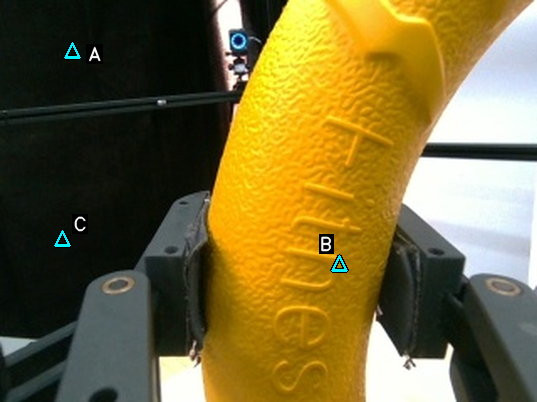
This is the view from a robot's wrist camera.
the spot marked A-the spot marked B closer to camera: the spot marked B
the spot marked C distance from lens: 113.6 cm
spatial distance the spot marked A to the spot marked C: 57.6 cm
